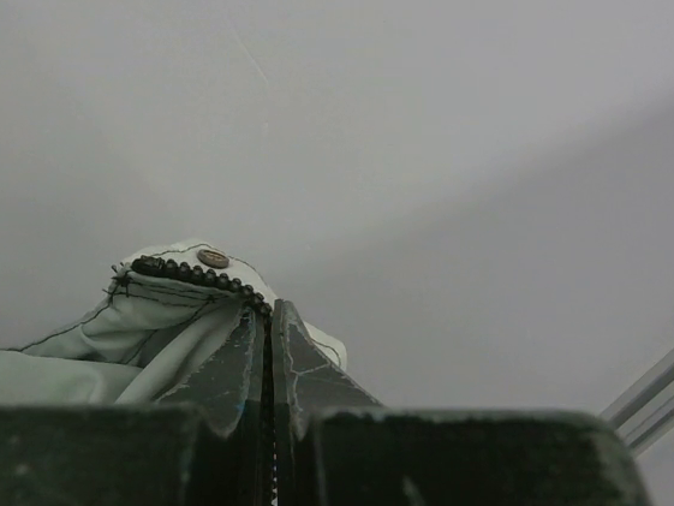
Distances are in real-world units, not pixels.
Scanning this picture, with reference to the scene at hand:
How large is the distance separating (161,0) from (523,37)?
0.701 ft

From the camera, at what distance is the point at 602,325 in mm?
441

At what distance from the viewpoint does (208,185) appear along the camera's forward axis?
0.332 m

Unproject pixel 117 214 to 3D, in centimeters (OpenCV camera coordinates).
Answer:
(-14.5, -2.5, 32.8)

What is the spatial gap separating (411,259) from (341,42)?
6.20 inches

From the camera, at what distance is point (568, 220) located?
15.43 inches

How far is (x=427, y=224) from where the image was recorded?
37.3 cm

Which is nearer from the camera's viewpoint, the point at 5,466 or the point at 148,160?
the point at 5,466

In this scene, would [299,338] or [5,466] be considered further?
[299,338]

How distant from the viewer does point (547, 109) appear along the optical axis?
1.149 feet

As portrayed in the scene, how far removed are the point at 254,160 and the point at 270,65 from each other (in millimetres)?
59

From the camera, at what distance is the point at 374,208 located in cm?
36.1

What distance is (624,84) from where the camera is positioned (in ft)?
1.154

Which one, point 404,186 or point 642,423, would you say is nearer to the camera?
point 404,186

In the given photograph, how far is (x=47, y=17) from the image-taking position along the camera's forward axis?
0.268 meters

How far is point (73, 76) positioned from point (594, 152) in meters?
0.337

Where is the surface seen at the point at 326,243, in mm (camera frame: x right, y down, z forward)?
(-8, -7, 366)

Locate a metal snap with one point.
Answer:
(214, 256)
